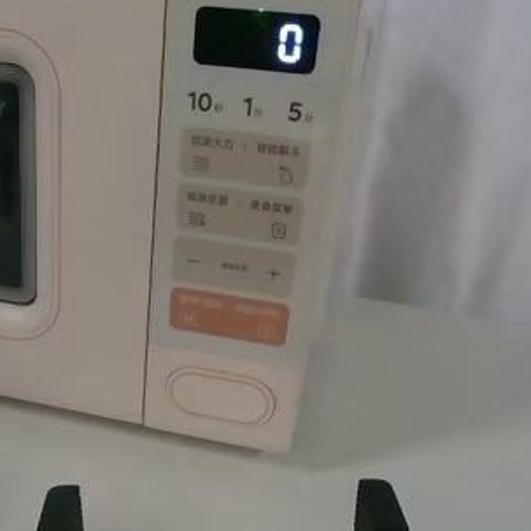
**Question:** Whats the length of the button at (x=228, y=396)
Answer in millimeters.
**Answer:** That's around 57 mm.

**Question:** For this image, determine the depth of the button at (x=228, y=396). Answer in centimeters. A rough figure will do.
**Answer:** I'd estimate 36 cm.

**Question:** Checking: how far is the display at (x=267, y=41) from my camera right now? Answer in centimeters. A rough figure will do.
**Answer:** Around 29 cm.

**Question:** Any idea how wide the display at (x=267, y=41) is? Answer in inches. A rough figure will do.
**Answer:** 1 in wide.

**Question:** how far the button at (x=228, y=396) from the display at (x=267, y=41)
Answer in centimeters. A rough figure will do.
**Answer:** I get 18 cm.

